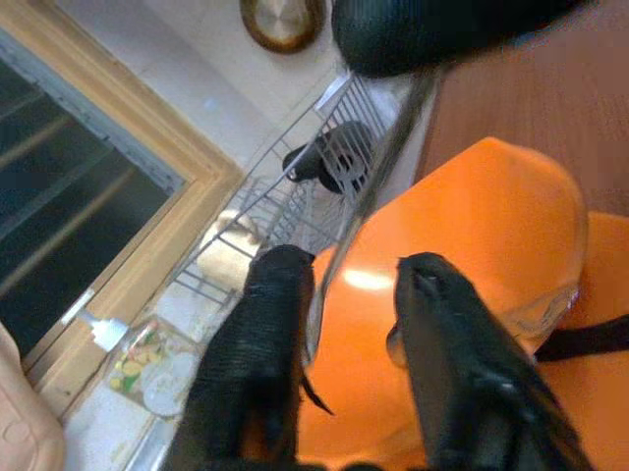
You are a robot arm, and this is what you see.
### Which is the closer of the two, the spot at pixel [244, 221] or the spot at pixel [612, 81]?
The spot at pixel [612, 81].

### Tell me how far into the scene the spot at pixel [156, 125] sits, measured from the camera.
The depth is 67.2 centimetres.

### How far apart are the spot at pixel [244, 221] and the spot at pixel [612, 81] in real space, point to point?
The distance is about 38.2 centimetres.

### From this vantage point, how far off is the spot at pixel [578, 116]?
Around 29.2 centimetres.

